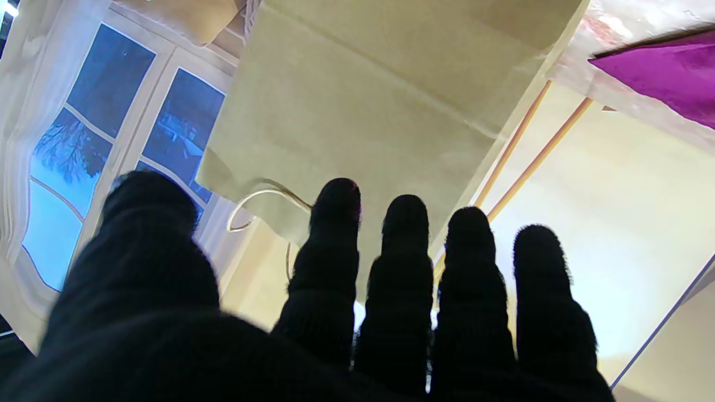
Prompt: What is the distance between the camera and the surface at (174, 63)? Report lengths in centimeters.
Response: 86.0

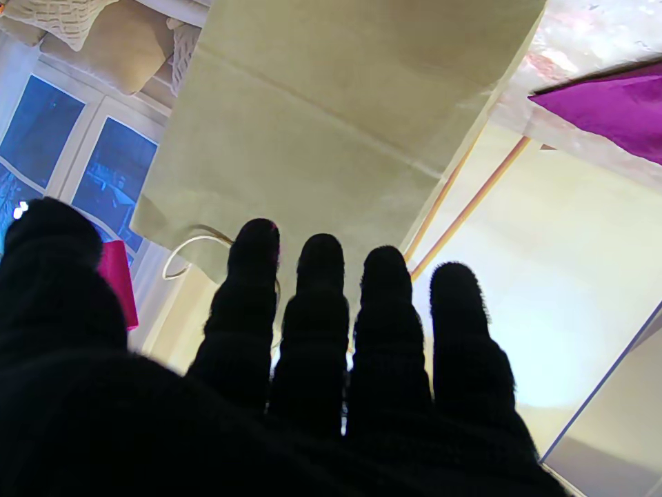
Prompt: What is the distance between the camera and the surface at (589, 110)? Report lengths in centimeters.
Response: 34.4

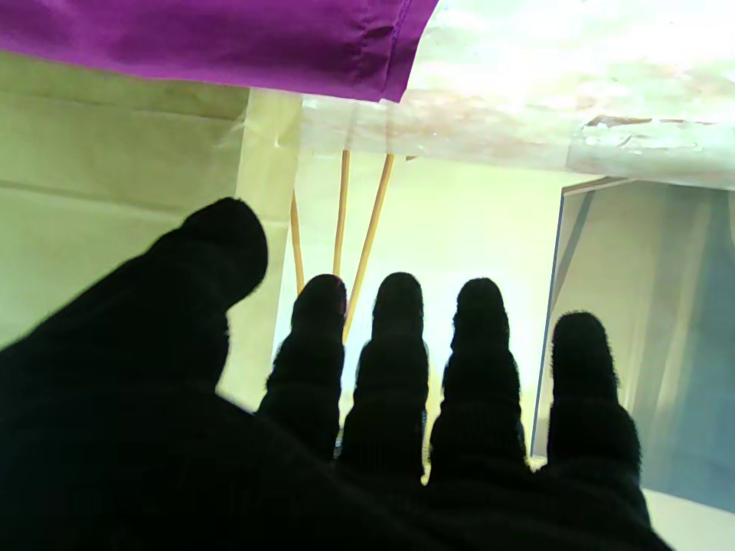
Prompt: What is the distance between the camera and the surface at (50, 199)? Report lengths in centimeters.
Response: 23.3

